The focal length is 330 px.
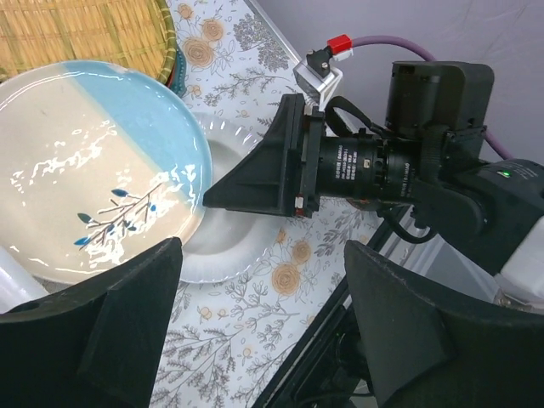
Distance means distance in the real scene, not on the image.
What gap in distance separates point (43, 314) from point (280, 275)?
1.180 ft

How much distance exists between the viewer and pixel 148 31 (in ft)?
1.150

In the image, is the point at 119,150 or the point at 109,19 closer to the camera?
the point at 119,150

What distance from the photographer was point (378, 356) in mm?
106

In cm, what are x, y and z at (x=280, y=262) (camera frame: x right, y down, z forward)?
(1.9, 6.9, 41.7)

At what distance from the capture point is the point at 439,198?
24.3 centimetres

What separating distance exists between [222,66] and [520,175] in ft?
1.127

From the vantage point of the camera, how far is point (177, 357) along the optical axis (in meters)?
0.348

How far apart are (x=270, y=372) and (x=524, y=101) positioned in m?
0.420

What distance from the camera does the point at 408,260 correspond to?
1.666 ft

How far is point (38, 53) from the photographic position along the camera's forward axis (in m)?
0.313

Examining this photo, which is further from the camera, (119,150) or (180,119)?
(180,119)

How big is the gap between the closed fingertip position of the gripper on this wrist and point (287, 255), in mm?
278

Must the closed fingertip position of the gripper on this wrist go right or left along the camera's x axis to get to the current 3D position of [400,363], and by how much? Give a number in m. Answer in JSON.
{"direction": "right", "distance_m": 0.038}

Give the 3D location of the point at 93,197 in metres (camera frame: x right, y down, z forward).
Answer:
(-0.154, -0.008, 0.296)

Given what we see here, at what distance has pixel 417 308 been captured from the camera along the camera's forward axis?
79 mm

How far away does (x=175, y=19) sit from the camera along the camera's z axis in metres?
0.407

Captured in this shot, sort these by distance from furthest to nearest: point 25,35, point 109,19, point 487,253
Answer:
point 109,19
point 25,35
point 487,253

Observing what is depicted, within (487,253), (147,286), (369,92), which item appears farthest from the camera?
(369,92)

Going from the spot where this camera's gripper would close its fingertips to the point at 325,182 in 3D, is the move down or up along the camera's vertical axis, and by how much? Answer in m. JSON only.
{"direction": "up", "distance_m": 0.039}

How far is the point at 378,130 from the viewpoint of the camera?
280mm

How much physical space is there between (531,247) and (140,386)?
228 millimetres

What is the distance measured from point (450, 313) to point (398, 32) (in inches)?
16.65

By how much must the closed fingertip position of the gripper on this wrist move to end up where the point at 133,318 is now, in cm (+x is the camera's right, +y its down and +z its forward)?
(-3.8, 1.5, -5.1)

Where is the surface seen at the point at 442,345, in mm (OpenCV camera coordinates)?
(37, 29, 68)

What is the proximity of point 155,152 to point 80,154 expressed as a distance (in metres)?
0.066

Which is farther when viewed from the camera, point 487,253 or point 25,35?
point 25,35
